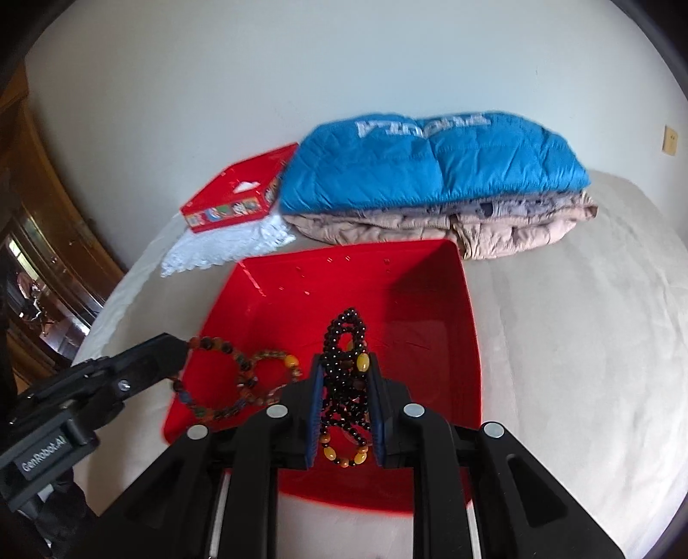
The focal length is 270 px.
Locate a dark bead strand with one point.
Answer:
(345, 343)

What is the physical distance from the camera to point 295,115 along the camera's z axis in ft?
1.70

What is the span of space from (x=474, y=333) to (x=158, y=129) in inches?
37.49

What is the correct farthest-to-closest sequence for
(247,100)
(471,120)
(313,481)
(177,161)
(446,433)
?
(177,161) > (247,100) > (471,120) > (313,481) > (446,433)

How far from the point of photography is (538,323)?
219mm

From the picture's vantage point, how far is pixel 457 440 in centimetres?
6.7

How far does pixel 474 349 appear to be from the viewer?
16.6cm

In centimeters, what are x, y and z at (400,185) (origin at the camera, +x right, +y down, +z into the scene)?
(7.4, -13.9, 31.7)

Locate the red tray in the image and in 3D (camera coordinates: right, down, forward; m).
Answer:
[430,293], at (0.096, 0.000, 0.282)

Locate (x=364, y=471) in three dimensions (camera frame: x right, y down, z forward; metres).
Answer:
(0.017, 0.147, 0.181)

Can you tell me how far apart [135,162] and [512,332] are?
3.812ft

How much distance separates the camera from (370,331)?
274mm

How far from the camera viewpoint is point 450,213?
32.0cm

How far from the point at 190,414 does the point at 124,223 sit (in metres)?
1.25

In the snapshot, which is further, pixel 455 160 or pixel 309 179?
pixel 309 179

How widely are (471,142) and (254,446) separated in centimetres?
38.0

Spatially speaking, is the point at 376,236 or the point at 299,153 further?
the point at 299,153

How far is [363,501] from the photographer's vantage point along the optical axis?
16.2 centimetres

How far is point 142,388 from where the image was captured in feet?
0.29
